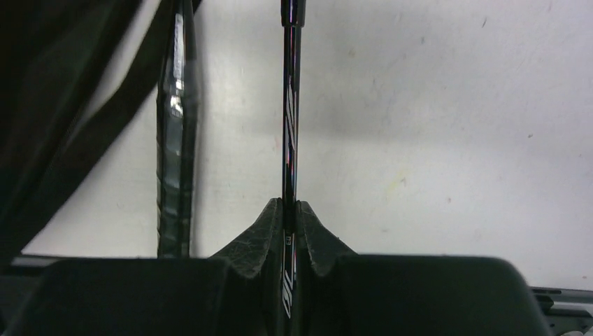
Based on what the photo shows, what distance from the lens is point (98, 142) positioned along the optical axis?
202 mm

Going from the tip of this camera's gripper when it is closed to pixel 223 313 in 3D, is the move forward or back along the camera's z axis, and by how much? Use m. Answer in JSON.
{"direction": "back", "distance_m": 0.108}

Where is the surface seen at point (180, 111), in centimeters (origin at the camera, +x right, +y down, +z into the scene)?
(-6.8, -3.3, 18.0)

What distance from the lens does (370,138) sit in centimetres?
21.4

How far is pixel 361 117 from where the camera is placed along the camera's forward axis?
8.11 inches

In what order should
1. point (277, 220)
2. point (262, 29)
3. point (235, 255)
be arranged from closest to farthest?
point (235, 255) < point (277, 220) < point (262, 29)

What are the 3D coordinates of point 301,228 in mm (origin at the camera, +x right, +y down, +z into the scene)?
(3, 21, 102)

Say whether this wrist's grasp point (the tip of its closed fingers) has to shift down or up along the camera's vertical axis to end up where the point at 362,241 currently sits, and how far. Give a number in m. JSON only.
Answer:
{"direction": "down", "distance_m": 0.045}

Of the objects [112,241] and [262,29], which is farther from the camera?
[112,241]

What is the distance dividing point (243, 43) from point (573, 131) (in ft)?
0.80

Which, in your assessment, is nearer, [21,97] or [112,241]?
[21,97]

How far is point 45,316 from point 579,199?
1.128ft

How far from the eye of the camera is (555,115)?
21.3cm

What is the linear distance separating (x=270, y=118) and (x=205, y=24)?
0.07 m

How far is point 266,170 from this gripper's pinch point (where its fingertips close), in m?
0.07

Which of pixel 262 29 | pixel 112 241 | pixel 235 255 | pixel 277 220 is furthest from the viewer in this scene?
pixel 112 241

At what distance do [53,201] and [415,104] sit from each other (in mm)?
270

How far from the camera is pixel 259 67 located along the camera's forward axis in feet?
0.61

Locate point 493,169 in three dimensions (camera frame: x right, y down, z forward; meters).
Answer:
(0.154, 0.002, 0.232)

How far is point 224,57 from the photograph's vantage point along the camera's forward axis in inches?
7.17

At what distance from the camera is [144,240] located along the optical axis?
0.806 ft

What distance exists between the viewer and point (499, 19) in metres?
0.18

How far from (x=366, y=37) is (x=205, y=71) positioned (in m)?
0.10

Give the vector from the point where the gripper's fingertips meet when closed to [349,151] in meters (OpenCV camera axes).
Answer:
(0.043, -0.029, 0.068)

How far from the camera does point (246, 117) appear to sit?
0.20 metres

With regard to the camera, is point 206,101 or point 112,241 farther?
point 112,241

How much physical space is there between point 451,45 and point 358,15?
62mm
